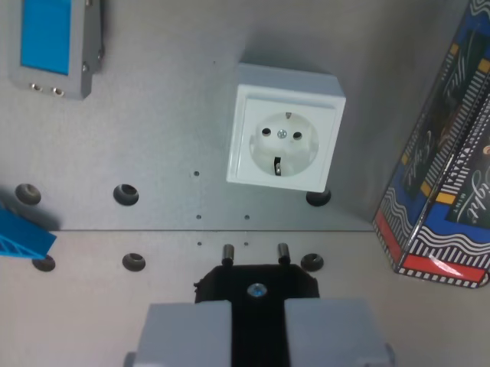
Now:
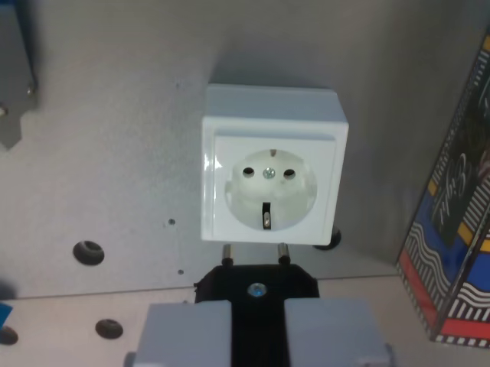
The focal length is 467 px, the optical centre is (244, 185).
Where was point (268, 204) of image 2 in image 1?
[279, 158]
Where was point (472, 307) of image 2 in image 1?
[427, 246]
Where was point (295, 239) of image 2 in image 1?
[299, 186]
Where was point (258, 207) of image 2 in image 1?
[271, 160]
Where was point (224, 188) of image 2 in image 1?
[249, 140]
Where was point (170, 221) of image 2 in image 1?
[195, 173]
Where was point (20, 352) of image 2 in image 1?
[55, 278]
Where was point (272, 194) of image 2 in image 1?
[283, 150]
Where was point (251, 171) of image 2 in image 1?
[268, 132]
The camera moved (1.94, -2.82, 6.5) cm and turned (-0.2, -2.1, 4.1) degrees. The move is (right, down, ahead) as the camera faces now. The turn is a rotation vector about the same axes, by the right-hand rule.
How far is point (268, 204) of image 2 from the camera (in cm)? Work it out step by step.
Match in image 1: (279, 158)
Lens distortion: small
Without the rotation = (279, 158) rotated by (0.2, 2.1, -4.1) degrees = (294, 153)
Disparity in y = 153 - 204 = -51 px
Pixels from centre = 153 - 185 = -32 px
Depth = (focal length * move down - pixels from centre * move ahead) / disparity = (467 * (-2.82) - (-32) * 6.5) / (-51) = (-1316.94 - (-208)) / (-51) = -1108.94 / (-51) = 21.7 cm
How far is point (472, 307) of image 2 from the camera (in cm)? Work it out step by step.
Match in image 1: (427, 246)
Lens distortion: small
Without the rotation = (427, 246) rotated by (0.2, 2.1, -4.1) degrees = (451, 231)
Disparity in y = 231 - 307 = -76 px
Pixels from centre = 231 - 185 = 46 px
Depth = (focal length * move down - pixels from centre * move ahead) / disparity = (467 * (-2.82) - 46 * 6.5) / (-76) = (-1316.94 - 299) / (-76) = -1615.94 / (-76) = 21.3 cm
